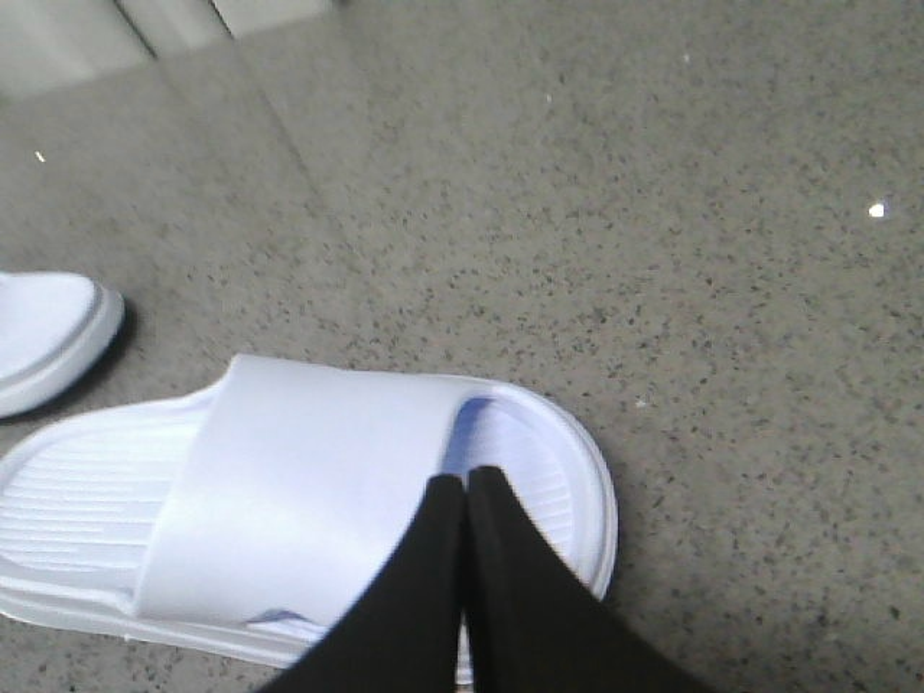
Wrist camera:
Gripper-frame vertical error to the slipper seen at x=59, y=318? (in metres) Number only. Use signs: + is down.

0.038

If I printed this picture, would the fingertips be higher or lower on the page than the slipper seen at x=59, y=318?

lower

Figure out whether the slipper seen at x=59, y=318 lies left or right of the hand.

left

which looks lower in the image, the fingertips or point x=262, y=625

point x=262, y=625

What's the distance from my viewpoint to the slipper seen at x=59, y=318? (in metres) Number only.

0.327

